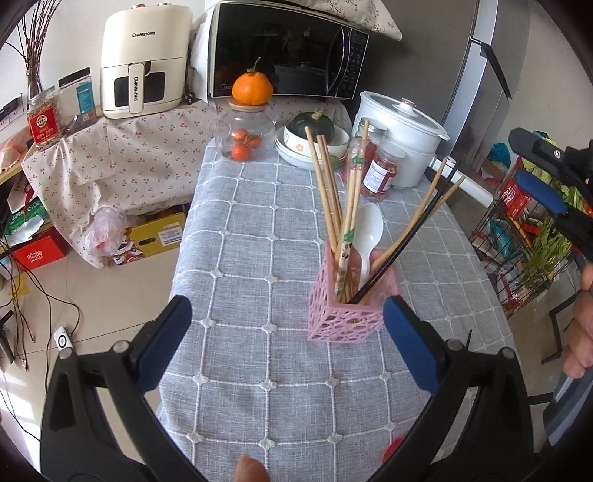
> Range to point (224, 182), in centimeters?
About 41.5 centimeters.
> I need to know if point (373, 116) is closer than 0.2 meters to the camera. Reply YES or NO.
NO
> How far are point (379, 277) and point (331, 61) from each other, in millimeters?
Roughly 599 millimeters in a straight line.
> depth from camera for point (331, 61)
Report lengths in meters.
The camera is 0.499 meters from point (331, 61).
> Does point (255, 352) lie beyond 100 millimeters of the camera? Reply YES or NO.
YES
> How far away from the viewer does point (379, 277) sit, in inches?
Looks like 8.4 inches.
